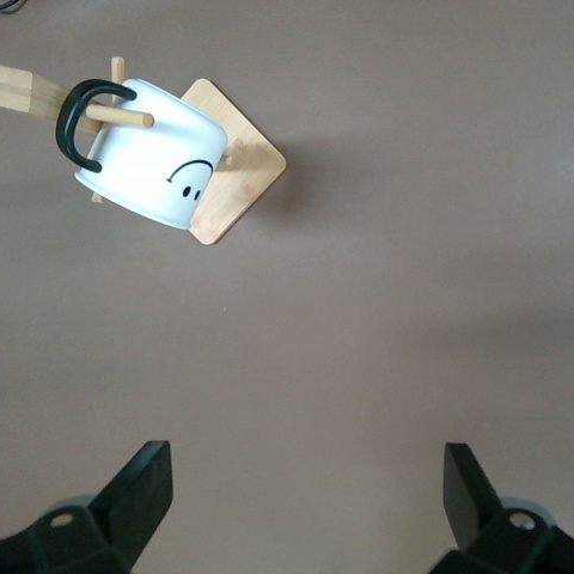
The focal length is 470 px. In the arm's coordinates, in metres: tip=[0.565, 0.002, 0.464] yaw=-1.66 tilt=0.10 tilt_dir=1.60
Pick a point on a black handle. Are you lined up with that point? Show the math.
Black handle: at (90, 89)
Going straight down, the gripper lands at: (363, 302)
Error right in the picture ≈ -0.162 m
Error up in the picture ≈ 0.184 m
Picture right, in the arm's axes = (cos(yaw), sin(yaw)) = (cos(-1.66), sin(-1.66)) = (-0.089, -0.996)
Picture up, in the arm's axes = (-sin(yaw), cos(yaw)) = (0.996, -0.089)
Move = error right · picture right + error up · picture up = -0.162 · (-0.089, -0.996) + 0.184 · (0.996, -0.089) = (0.198, 0.145) m
New position = tip + move = (0.565, 0.002) + (0.198, 0.145) = (0.763, 0.147) m
Length of the move = √(0.198² + 0.145²) = 0.245 m
Lined up (within 0.02 m)? 0.245 ≥ 0.02, so no
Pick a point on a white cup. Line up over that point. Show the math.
White cup: at (154, 170)
Going straight down, the gripper lands at: (363, 302)
Error right in the picture ≈ -0.136 m
Error up in the picture ≈ 0.134 m
Picture right, in the arm's axes = (cos(yaw), sin(yaw)) = (cos(-1.66), sin(-1.66)) = (-0.089, -0.996)
Picture up, in the arm's axes = (-sin(yaw), cos(yaw)) = (0.996, -0.089)
Move = error right · picture right + error up · picture up = -0.136 · (-0.089, -0.996) + 0.134 · (0.996, -0.089) = (0.146, 0.124) m
New position = tip + move = (0.565, 0.002) + (0.146, 0.124) = (0.711, 0.126) m
Length of the move = √(0.146² + 0.124²) = 0.192 m
Lined up already (within 0.02 m)? 0.192 ≥ 0.02, so no
